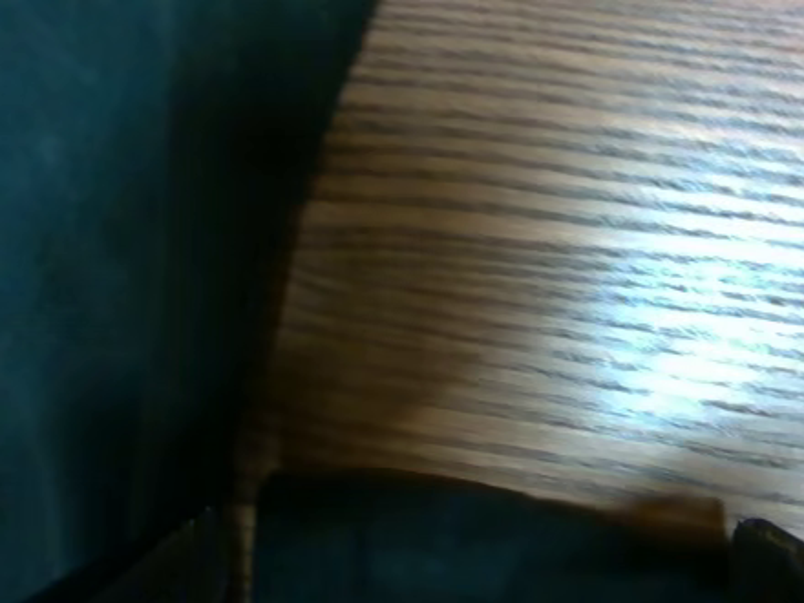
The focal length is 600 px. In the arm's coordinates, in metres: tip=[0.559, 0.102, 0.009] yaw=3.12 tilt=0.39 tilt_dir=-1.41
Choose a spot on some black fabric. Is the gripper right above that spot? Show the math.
Black fabric: at (110, 119)
Going straight down, the gripper lands at: (479, 517)
Offset right in the image ≈ -0.055 m
Offset up in the image ≈ 0.065 m
Image right, in the arm's axes = (cos(yaw), sin(yaw)) = (cos(3.12), sin(3.12)) = (-1.000, 0.022)
Image up, in the arm's axes = (-sin(yaw), cos(yaw)) = (-0.022, -1.000)
Move = offset right × image right + offset up × image up = -0.055 × (-1.000, 0.022) + 0.065 × (-0.022, -1.000) = (0.054, -0.066) m
New position = tip + move = (0.559, 0.102) + (0.054, -0.066) = (0.613, 0.036) m
Distance to move = √(0.054² + (-0.066)²) = 0.085 m
Lined up (within 0.02 m)? 0.085 ≥ 0.02, so no
